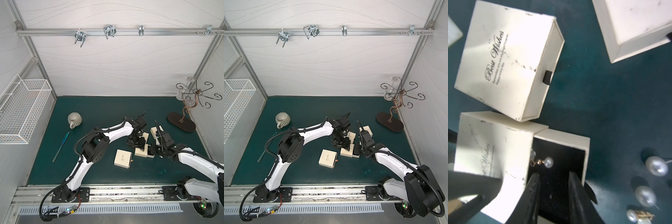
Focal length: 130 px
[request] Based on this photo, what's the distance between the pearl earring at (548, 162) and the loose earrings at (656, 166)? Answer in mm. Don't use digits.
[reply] eighty-four millimetres
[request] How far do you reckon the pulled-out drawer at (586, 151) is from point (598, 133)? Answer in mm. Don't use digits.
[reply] thirty-five millimetres
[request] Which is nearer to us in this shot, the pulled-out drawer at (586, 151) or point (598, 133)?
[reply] the pulled-out drawer at (586, 151)
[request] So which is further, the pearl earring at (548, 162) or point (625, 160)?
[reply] point (625, 160)
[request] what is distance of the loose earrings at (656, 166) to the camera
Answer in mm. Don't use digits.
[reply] one hundred five millimetres
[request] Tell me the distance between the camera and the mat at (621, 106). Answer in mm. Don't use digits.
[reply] one hundred eighteen millimetres
